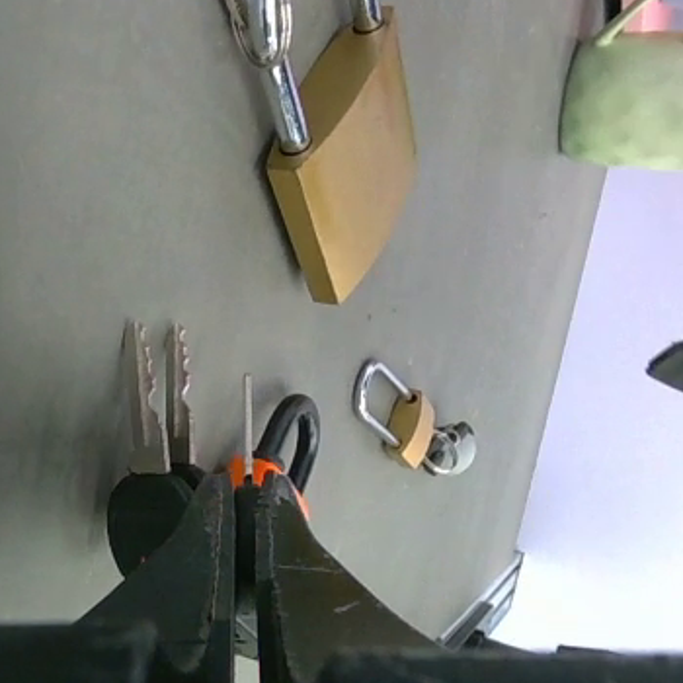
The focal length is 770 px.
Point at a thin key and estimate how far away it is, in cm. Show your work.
Position in the image: (149, 455)
Opposite edges: (139, 322), (150, 474)
Apparent size = √((150 - 139)² + (474 - 322)²) = 152 px
True size ≈ 3.3 cm
Distance from the camera = focal length × true size / apparent size = 770 × 3.3 / 152 = 16.7 cm
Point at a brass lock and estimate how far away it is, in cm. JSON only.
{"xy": [443, 449], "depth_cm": 37.5}
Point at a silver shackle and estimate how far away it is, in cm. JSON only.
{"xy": [266, 10], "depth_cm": 16.0}
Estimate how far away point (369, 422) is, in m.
0.297
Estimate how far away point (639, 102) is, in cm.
47.9
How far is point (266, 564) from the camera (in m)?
0.097
